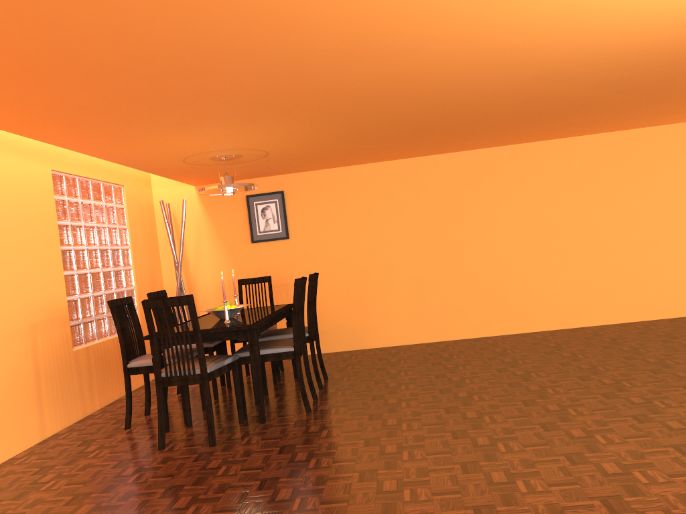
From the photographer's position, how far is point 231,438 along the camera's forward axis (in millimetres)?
3193

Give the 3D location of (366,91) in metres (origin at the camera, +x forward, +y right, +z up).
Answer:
(2.97, 0.12, 0.83)

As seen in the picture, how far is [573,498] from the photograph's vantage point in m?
2.03

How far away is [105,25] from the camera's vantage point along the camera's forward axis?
1.85 metres

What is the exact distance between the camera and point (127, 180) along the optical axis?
205 inches

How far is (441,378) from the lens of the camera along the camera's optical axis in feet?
13.2

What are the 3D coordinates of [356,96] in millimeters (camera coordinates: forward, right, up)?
(3054, 71, 825)

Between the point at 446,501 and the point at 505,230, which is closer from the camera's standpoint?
the point at 446,501

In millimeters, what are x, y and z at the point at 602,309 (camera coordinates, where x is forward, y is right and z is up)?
(5345, 2335, -473)

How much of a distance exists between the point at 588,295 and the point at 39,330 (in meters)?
4.43

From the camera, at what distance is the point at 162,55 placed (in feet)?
7.06

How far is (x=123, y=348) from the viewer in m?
3.65

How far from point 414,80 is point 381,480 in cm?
183

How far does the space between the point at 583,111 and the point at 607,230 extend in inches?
60.9

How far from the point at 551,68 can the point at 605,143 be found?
8.87 feet

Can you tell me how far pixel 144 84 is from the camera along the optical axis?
8.07ft

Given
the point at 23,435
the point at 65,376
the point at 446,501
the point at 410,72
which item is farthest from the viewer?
the point at 65,376

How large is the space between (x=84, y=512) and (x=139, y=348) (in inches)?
61.1

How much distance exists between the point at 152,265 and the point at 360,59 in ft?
12.0

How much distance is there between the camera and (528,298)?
5401 millimetres

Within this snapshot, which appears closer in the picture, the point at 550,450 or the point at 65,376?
the point at 550,450

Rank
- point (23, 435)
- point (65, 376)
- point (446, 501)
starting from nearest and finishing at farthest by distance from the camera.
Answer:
point (446, 501) < point (23, 435) < point (65, 376)

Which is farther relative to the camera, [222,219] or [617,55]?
[222,219]
